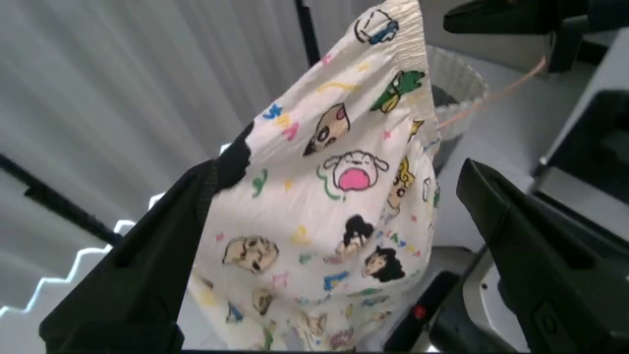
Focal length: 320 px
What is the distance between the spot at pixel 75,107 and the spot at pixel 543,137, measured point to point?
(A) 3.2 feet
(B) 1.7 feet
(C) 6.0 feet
(C) 6.0 feet
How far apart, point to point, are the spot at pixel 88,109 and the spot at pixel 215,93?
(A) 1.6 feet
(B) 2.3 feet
(A) 1.6 feet
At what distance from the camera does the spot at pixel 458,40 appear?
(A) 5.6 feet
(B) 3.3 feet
(A) 5.6 feet
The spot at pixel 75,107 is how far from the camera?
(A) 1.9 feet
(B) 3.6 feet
(B) 3.6 feet
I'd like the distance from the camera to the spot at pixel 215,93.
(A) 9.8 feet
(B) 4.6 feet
(B) 4.6 feet
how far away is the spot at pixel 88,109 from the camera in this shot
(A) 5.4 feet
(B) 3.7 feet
(B) 3.7 feet
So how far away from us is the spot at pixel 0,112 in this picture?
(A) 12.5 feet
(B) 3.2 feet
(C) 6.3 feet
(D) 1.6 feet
(B) 3.2 feet
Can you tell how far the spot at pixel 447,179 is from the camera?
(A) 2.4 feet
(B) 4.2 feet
(B) 4.2 feet
